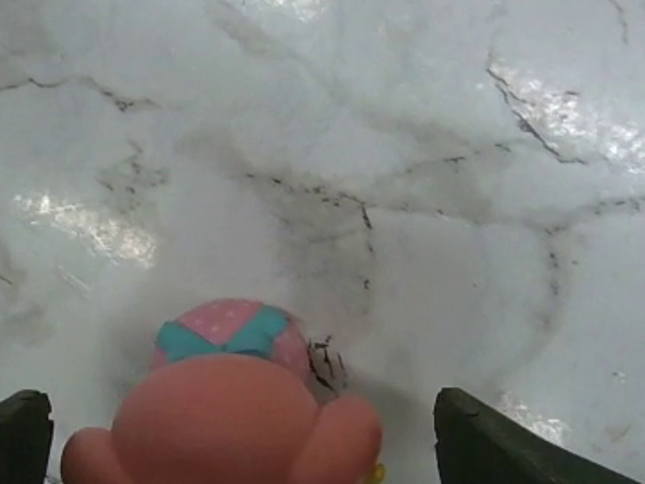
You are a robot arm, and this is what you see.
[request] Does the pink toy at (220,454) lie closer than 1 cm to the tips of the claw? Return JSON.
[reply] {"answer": false}
